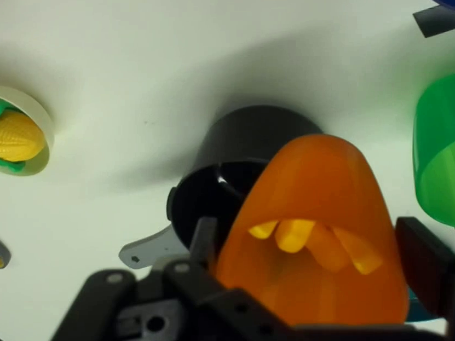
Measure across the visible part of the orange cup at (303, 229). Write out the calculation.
Real span: about 6.1 cm
Endpoints: (231, 230), (393, 229)
Apparent span = sqrt((393 - 231)^2 + (230 - 229)^2) = 162 px
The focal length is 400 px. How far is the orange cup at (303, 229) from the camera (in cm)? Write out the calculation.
Distance = focal length * real span / apparent span = 400 * 6.1 / 162 = 15.1 cm
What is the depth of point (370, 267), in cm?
16.2
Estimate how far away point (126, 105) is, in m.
0.32
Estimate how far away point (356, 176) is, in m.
0.16
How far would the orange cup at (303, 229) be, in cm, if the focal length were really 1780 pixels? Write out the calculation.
Distance = focal length * real span / apparent span = 1780 * 6.1 / 162 = 67.0 cm
